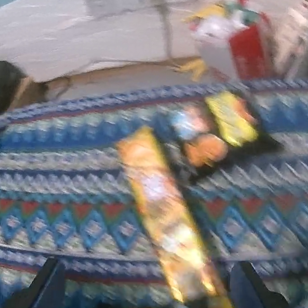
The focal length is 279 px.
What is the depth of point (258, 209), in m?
0.259
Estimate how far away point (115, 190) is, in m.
0.306
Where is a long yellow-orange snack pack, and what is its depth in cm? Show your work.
Position in the image: (163, 209)
Endpoints: (153, 244), (195, 225)
Size in the image = √((195 - 153)² + (244 - 225)²) = 46 px
Actual size ≈ 4.0 cm
Distance from the camera = focal length · actual size / size in the image = 279 · 4.0 / 46 = 24.3 cm
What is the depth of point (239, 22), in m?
0.586
